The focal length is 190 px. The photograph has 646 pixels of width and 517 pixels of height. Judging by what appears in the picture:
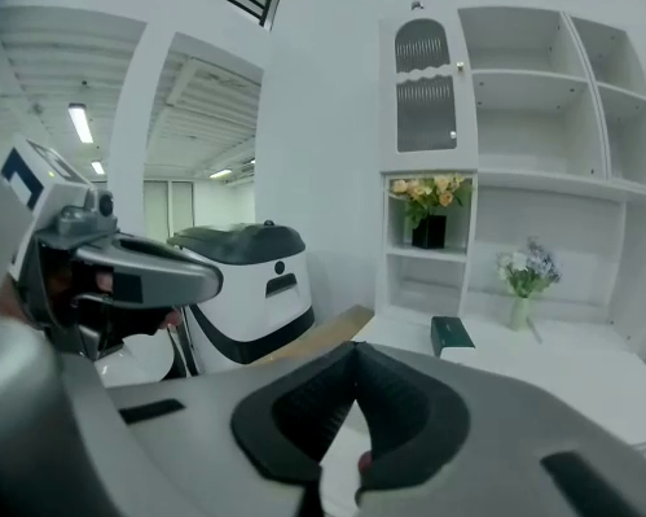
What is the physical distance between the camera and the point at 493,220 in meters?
0.564

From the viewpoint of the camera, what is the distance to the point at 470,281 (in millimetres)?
662

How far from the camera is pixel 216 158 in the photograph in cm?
444.5

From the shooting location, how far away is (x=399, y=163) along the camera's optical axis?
1.727 ft

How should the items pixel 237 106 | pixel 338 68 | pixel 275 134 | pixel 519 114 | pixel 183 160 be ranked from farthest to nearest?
pixel 183 160 → pixel 237 106 → pixel 275 134 → pixel 338 68 → pixel 519 114

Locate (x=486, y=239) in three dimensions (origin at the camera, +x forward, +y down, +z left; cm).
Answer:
(59.7, -7.0, -63.3)

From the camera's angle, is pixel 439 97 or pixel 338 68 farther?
pixel 338 68

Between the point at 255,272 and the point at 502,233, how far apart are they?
37.50 inches

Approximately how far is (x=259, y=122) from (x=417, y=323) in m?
1.750

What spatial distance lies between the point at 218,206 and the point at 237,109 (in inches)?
188.87

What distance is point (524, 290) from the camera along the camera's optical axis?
1.368 feet

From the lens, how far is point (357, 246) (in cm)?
98.0

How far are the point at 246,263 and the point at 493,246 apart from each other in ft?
3.077

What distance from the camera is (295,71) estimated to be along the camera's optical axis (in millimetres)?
1044

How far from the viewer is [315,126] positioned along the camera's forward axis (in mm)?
1017

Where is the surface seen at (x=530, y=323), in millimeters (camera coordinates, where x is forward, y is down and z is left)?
(463, 261, -751)

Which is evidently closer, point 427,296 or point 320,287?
point 427,296

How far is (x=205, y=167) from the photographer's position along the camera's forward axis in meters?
5.019

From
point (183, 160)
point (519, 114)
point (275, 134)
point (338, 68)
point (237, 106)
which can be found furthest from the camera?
point (183, 160)

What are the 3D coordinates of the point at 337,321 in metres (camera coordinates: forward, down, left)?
(0.822, 0.275, -0.057)

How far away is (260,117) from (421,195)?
1.515 metres

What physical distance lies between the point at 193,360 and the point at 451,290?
1.213 metres

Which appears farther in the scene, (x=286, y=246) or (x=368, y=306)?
(x=368, y=306)
